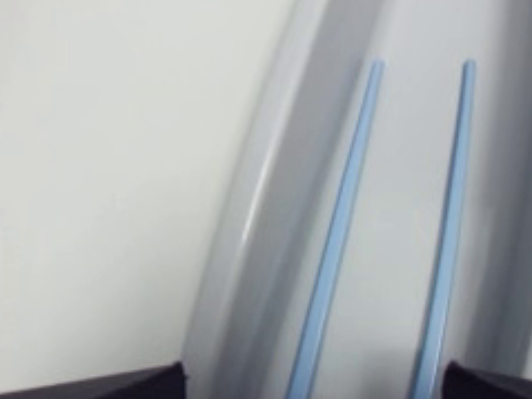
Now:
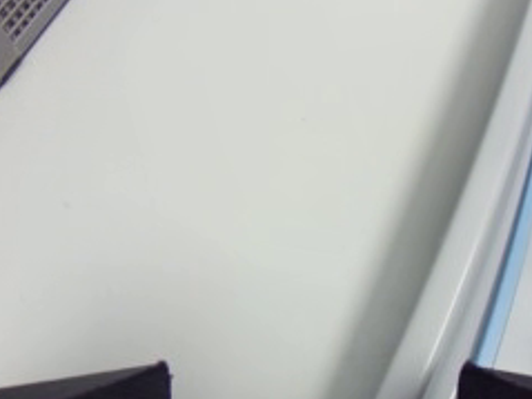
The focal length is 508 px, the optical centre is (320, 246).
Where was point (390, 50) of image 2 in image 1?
[192, 97]
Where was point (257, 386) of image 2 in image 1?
out of view
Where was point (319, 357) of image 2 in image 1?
out of view
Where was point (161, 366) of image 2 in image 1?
on the gripper
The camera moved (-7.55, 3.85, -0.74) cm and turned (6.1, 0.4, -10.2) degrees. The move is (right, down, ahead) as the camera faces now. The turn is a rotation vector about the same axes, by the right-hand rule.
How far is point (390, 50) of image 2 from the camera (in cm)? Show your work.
In image 1: (192, 97)
Lens distortion: too large to triangulate
Estimated depth: about 21.2 cm
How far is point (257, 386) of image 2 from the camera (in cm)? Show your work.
In image 1: out of view, so can't triangulate
Estimated depth: about 16.1 cm
